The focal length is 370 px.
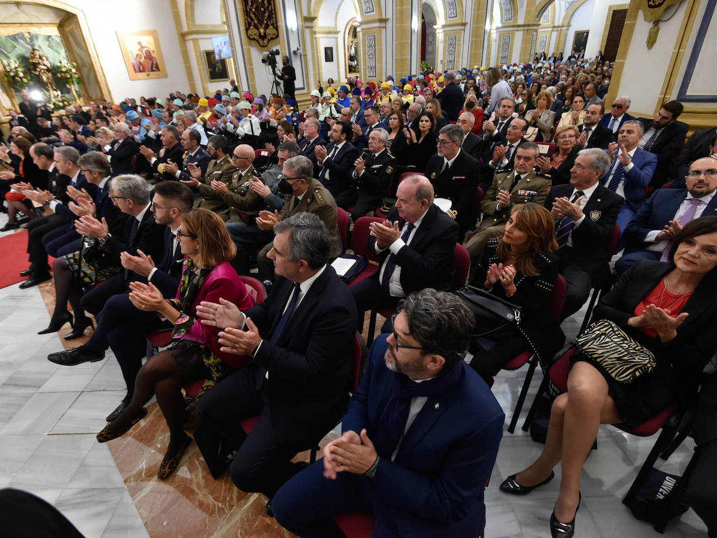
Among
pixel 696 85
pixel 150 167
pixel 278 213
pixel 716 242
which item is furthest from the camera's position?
pixel 150 167

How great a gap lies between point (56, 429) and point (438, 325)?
287 centimetres

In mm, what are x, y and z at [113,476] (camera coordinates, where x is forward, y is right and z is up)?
(2231, -1504, -1270)

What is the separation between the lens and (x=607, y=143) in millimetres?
4623

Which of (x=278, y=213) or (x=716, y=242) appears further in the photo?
(x=278, y=213)

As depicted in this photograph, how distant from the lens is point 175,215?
2.57 metres

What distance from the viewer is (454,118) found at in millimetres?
8532

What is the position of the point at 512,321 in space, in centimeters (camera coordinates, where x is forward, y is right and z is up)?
(216, 89, -31)

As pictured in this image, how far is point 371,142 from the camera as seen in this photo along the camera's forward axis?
4.43m

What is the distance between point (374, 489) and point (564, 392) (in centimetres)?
125

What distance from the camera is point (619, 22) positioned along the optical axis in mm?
19806

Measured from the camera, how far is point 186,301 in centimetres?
215

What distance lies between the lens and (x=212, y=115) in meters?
8.71

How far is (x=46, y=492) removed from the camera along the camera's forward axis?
216cm

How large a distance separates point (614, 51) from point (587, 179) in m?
22.9

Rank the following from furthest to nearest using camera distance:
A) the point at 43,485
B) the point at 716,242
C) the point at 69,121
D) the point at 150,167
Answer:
1. the point at 69,121
2. the point at 150,167
3. the point at 43,485
4. the point at 716,242

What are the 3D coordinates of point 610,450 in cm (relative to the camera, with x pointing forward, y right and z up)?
(226, 152, -109)

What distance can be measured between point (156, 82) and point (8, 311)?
1493 cm

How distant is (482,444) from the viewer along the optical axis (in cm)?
129

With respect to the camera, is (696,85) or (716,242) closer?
(716,242)

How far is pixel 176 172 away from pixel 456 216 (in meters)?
3.58

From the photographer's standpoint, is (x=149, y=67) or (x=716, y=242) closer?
(x=716, y=242)

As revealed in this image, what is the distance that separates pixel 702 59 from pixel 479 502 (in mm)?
6466
